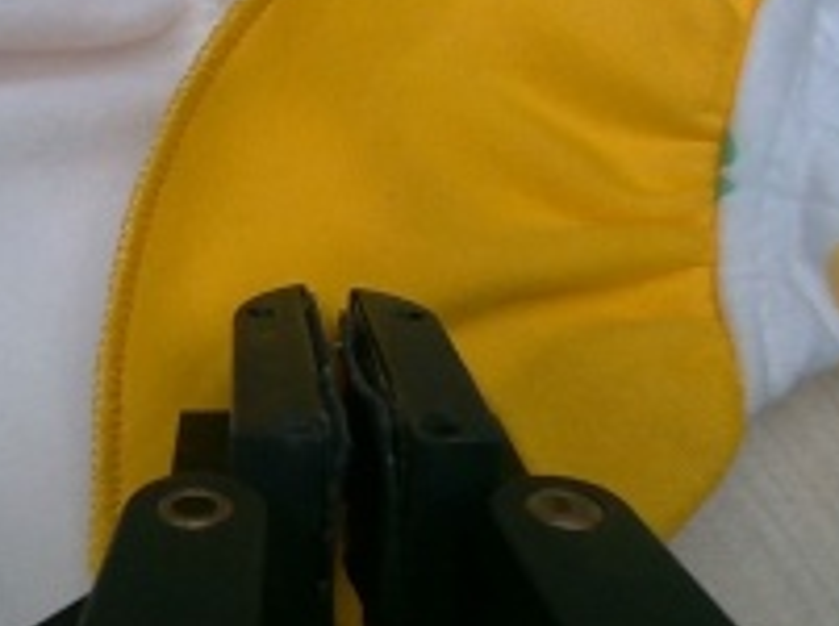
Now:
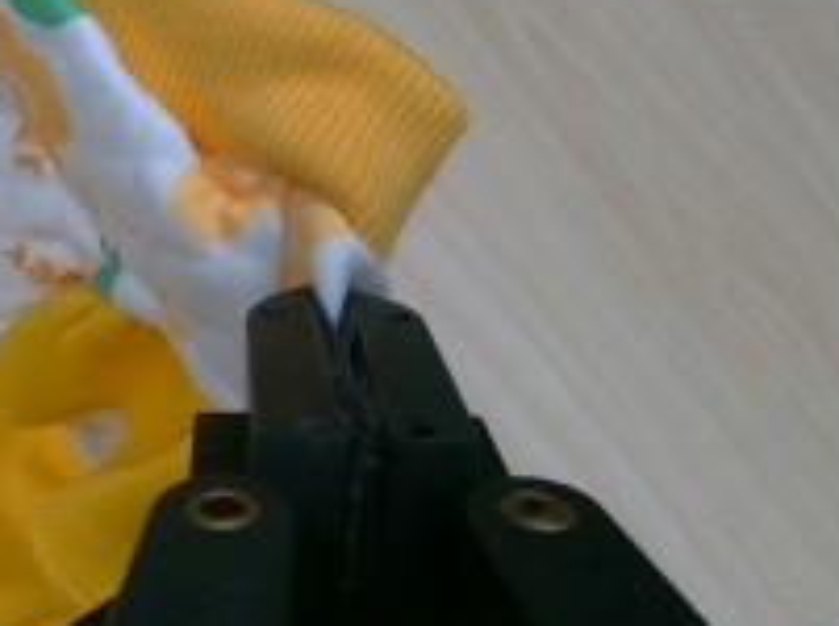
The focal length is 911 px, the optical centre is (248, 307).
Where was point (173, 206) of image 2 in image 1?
out of view
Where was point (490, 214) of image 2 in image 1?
out of view
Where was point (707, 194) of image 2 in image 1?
out of view
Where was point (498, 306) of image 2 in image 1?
out of view
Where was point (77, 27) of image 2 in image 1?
out of view
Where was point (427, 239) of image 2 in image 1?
out of view
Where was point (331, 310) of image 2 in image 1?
on the gripper
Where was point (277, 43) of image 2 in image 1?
out of view
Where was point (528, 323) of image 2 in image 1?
out of view
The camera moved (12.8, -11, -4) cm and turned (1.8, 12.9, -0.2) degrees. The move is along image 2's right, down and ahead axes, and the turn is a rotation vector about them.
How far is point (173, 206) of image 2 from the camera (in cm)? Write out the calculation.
In image 1: out of view, so can't triangulate
Depth ≈ 9.9 cm
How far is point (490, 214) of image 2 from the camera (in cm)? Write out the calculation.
In image 1: out of view, so can't triangulate
Depth ≈ 25.5 cm
